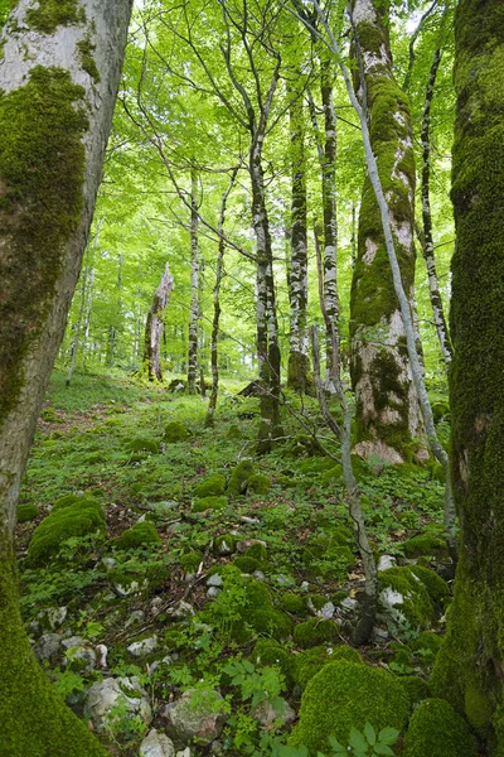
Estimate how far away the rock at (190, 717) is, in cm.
194.2
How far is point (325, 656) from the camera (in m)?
2.119
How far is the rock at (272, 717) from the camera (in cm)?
195.7
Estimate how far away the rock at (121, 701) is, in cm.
201.4
